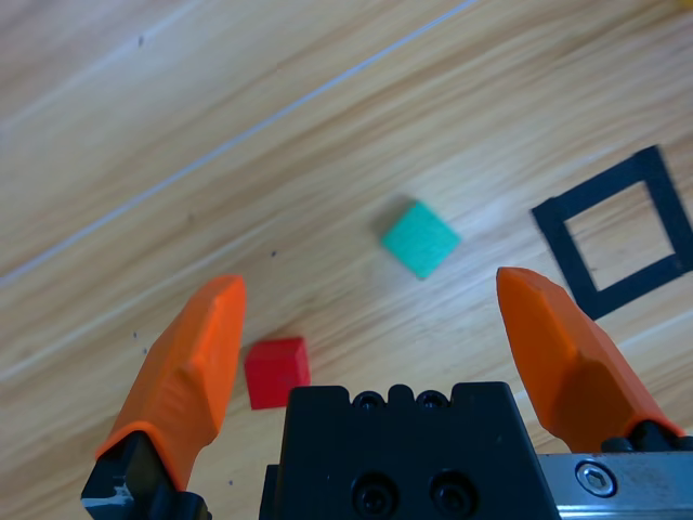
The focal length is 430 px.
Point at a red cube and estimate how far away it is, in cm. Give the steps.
Location: (277, 372)
Edge pixels: (273, 339), (282, 406)
Size in the image = sqrt((282 - 273)**2 + (406 - 339)**2) = 68 px
Actual size ~ 5.3 cm
Distance from the camera = focal length * actual size / size in the image = 430 * 5.3 / 68 = 33.5 cm
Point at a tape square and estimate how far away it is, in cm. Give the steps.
Location: (592, 185)
Edge pixels: (559, 265), (681, 202)
Size in the image = sqrt((681 - 559)**2 + (265 - 202)**2) = 137 px
Actual size ~ 10.0 cm
Distance from the camera = focal length * actual size / size in the image = 430 * 10.0 / 137 = 31.4 cm
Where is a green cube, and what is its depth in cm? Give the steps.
Location: (419, 237)
Edge pixels: (399, 221), (442, 260)
Size in the image = sqrt((442 - 399)**2 + (260 - 221)**2) = 58 px
Actual size ~ 4.0 cm
Distance from the camera = focal length * actual size / size in the image = 430 * 4.0 / 58 = 29.7 cm
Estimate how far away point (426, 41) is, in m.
0.307
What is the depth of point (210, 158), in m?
0.328
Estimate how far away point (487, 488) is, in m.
0.065
